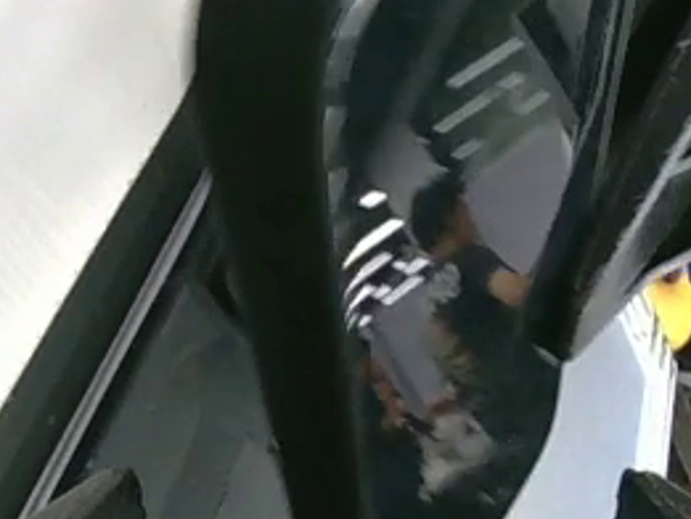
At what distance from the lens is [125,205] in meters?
0.387

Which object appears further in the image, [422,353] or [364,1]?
[422,353]

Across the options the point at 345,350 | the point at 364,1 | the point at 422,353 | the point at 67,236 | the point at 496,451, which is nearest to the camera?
the point at 364,1

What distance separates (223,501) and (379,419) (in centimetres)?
29.3

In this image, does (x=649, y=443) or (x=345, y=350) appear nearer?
(x=345, y=350)

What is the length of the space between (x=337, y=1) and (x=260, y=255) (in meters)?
0.026

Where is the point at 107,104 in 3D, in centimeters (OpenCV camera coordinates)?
(-8.6, -5.5, 38.8)

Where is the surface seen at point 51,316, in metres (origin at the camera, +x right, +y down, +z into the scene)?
(-0.097, 0.019, 0.347)

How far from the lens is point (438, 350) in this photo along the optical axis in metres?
0.130

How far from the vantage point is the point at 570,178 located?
0.549 feet

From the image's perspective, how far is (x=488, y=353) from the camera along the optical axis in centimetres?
15.1

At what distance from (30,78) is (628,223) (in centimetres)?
24.8

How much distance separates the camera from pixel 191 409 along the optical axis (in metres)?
0.392

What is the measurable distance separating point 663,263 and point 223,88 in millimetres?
139

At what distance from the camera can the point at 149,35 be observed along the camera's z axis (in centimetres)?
41.4

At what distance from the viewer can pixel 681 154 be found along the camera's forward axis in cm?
17.3

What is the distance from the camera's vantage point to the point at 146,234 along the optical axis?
15.56 inches

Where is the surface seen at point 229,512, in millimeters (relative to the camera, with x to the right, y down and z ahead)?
(-45, 98, 398)

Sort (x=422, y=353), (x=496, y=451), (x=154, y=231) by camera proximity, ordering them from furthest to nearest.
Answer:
(x=154, y=231) > (x=496, y=451) > (x=422, y=353)

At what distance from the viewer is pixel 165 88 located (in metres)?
0.418

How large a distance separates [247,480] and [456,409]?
28.0 centimetres

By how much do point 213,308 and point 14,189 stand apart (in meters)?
0.097

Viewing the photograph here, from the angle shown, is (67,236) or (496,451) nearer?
(496,451)
